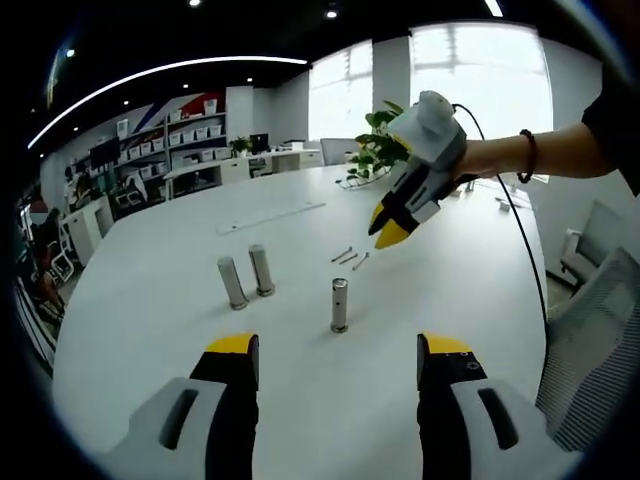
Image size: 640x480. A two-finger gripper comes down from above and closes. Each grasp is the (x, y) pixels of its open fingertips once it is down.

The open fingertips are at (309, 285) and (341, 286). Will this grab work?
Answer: No

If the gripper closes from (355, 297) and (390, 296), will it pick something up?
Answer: No

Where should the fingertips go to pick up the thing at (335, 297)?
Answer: [[321, 306], [358, 307]]

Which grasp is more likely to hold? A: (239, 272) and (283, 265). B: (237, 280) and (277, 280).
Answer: A

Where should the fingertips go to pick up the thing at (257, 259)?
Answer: [[244, 273], [277, 267]]

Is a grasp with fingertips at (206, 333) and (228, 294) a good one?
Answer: No

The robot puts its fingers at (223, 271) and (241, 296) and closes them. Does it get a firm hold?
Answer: Yes

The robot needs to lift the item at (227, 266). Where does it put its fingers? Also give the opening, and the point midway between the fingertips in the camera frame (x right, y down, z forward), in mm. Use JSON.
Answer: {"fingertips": [[216, 288], [247, 278]], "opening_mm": 40, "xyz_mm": [-116, 45, 220]}

